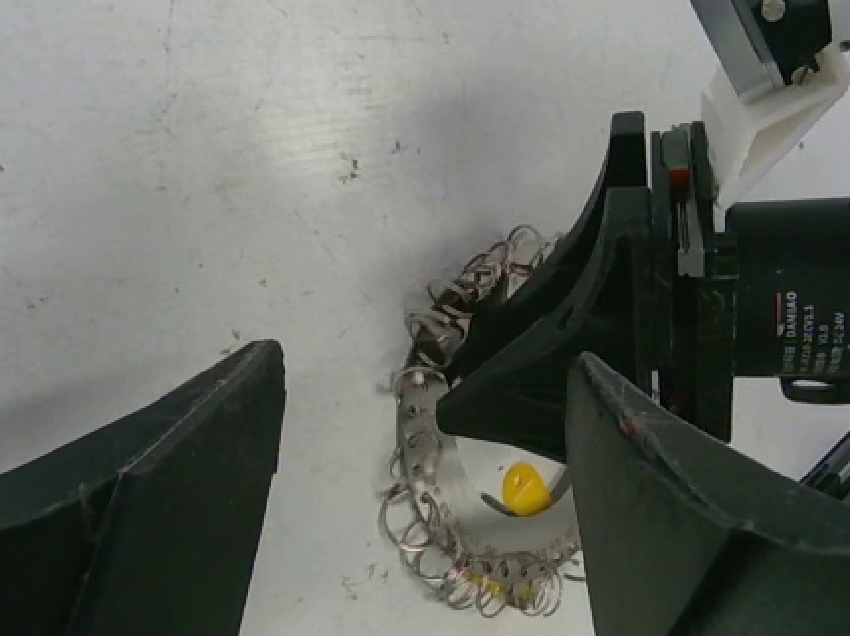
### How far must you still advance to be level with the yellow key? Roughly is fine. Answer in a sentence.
Ignoring sideways offset, the yellow key is ahead of the fingertips along the gripper's axis by 6 cm.

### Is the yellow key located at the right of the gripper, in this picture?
yes

